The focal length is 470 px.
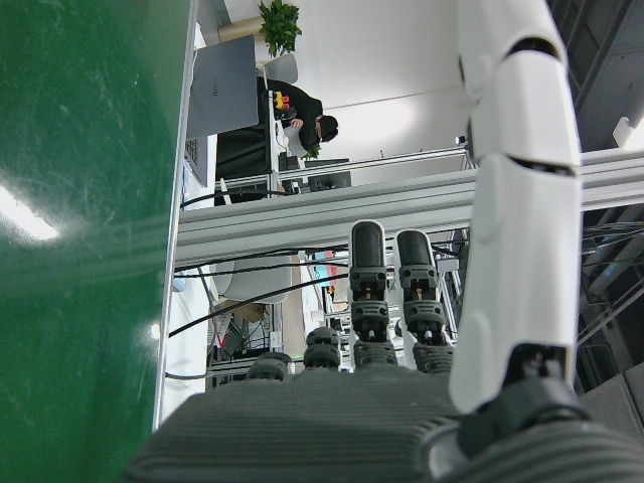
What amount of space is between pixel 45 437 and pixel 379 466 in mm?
181

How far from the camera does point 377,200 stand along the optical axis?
519 millimetres

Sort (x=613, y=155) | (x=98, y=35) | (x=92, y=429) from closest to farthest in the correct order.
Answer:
(x=92, y=429) < (x=98, y=35) < (x=613, y=155)

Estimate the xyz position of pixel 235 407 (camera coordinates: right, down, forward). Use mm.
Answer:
(-19, 36, 104)

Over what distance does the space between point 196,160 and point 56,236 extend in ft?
3.63

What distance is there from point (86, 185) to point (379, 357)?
0.602 ft

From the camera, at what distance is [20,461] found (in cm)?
18.5

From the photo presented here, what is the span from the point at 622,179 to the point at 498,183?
0.49m

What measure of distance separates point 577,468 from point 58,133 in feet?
0.84

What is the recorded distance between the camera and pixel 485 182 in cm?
9.8

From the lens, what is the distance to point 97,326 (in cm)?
25.3

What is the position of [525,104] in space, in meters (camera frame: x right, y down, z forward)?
(0.042, -0.029, 0.096)

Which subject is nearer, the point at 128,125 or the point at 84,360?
the point at 84,360

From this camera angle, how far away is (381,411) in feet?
0.33

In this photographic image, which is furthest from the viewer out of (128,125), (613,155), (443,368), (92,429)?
(613,155)

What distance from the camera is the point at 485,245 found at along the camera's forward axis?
9.5 centimetres

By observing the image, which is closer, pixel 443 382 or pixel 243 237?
pixel 443 382

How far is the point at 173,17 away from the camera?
0.46 metres

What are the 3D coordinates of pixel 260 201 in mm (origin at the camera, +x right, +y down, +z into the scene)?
(-74, -51, 546)

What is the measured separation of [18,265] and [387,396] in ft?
0.57

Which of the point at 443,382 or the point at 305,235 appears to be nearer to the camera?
the point at 443,382

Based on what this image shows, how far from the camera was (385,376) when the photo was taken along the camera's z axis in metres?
0.12

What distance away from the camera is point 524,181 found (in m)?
0.09
